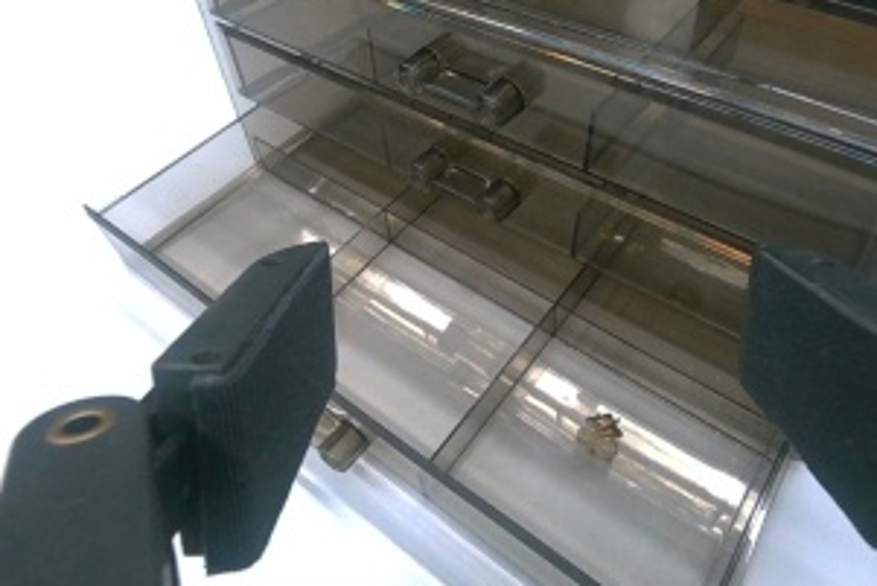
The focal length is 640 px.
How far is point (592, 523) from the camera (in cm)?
17.1
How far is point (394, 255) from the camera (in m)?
0.234
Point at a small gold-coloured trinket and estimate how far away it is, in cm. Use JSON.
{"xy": [598, 435], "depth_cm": 18.4}
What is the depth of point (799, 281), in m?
0.081
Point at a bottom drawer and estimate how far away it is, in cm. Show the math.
Position in the image: (537, 310)
Endpoints: (124, 197), (774, 476)
Span in the image = √((774 − 124)² + (476 − 197)²) = 707 px
Real span ≈ 22.6 cm
Distance from the camera = focal length × real span / span in the image = 640 × 22.6 / 707 = 20.5 cm
